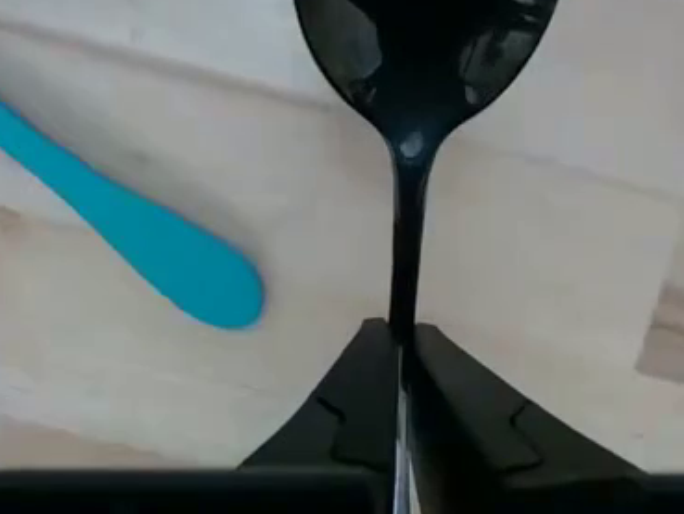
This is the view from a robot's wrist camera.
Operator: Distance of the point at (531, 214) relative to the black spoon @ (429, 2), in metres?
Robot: Somewhere around 0.078 metres.
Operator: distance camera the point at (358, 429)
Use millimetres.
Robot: The point at (358, 429) sits about 66 millimetres away.
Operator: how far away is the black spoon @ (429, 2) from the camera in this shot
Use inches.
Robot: That's 3.0 inches.
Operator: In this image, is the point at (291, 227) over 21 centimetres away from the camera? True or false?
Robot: false
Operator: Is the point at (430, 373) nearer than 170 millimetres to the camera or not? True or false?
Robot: true
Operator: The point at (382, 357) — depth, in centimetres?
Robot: Its depth is about 8.7 centimetres.
